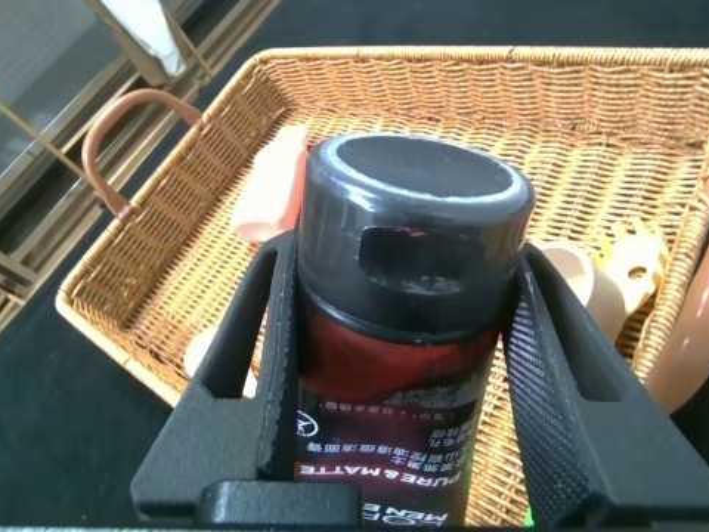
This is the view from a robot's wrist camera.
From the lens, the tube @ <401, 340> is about 9.4 centimeters away.
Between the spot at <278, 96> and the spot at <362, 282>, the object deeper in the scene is the spot at <278, 96>.
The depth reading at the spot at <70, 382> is 42.7 centimeters.
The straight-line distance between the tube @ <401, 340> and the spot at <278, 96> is 44.8 centimeters.
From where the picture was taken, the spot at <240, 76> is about 45.3 centimeters away.
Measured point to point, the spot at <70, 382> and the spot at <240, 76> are 31.8 centimeters apart.
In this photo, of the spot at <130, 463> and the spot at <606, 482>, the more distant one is the spot at <130, 463>.
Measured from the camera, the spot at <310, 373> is 10.5 centimeters away.
